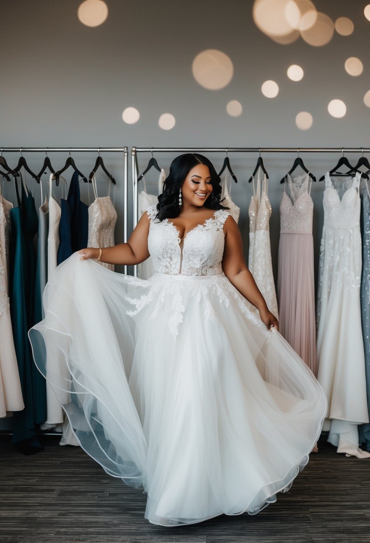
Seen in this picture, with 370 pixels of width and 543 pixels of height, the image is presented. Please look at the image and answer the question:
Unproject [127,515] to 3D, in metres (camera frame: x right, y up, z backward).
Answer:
(-0.28, -1.21, -2.48)

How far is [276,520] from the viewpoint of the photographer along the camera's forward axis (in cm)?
243

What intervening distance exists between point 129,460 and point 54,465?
0.91m

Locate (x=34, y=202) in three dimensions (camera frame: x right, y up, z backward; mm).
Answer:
(-1050, 478, -3475)

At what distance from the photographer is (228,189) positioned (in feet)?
12.9

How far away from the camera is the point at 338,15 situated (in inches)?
154

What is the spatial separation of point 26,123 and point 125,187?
1.09 meters

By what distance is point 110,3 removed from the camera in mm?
3854

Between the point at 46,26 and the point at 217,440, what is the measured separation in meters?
3.31

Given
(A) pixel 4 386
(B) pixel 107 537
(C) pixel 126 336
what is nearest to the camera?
(B) pixel 107 537

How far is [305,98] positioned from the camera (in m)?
3.95

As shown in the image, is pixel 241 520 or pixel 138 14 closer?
pixel 241 520

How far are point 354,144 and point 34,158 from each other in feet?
8.32

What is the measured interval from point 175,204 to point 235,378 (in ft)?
3.32

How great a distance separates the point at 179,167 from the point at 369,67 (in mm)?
2171

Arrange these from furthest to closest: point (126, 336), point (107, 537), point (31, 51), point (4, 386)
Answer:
point (31, 51) → point (4, 386) → point (126, 336) → point (107, 537)

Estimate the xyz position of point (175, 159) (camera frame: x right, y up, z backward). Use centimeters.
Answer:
(-6, 63, -279)

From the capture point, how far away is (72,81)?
152 inches

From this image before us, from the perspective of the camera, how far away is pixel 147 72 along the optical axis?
389 centimetres

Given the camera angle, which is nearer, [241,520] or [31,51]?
[241,520]

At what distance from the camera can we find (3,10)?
381 cm

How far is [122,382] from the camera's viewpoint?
7.98ft

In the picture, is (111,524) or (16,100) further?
(16,100)
